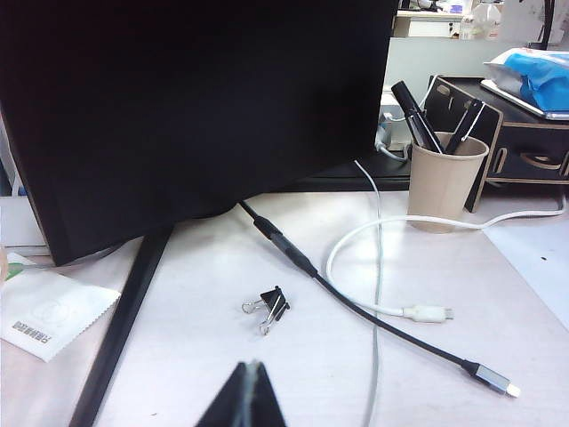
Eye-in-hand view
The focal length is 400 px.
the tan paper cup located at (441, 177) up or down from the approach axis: down
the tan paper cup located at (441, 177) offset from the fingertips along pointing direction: 12 in
